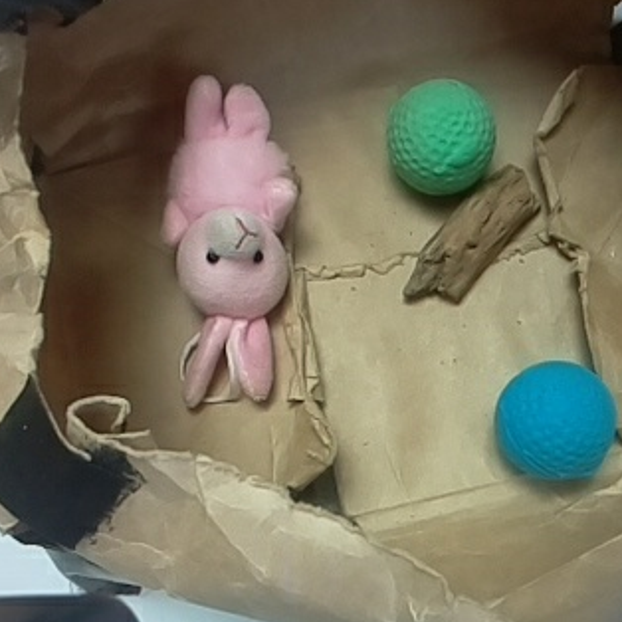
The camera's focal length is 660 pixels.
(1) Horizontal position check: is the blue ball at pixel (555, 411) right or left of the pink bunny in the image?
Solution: Right.
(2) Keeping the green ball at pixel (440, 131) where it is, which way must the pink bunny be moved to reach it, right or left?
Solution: Right.
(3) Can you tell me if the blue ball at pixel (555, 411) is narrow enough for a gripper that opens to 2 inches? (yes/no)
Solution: Yes.
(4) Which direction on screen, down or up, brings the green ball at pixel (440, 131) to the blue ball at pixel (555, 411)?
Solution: Down.
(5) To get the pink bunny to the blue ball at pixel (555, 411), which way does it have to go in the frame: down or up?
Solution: Down.
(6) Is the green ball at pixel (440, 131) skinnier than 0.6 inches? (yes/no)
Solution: No.
